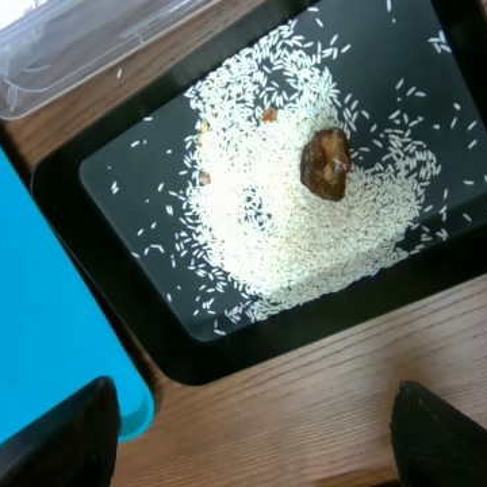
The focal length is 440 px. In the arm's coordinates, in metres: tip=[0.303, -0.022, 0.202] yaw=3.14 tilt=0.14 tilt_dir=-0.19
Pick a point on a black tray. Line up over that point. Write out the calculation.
Black tray: pixel (198, 356)
Going straight down, the gripper lands at: (299, 172)
Offset right in the picture ≈ -0.072 m
Offset up in the picture ≈ -0.145 m
Picture right, in the arm's axes = (cos(yaw), sin(yaw)) = (cos(3.14), sin(3.14)) = (-1.000, 0.002)
Picture up, in the arm's axes = (-sin(yaw), cos(yaw)) = (-0.002, -1.000)
Move = offset right * picture right + offset up * picture up = -0.072 * (-1.000, 0.002) + (-0.145) * (-0.002, -1.000) = (0.072, 0.145) m
Goal = tip + move = (0.303, -0.022) + (0.072, 0.145) = (0.375, 0.123) m
Length of the move = sqrt(0.072^2 + 0.145^2) = 0.162 m
Lined up before the move (within 0.02 m)? 0.162 >= 0.02, so no
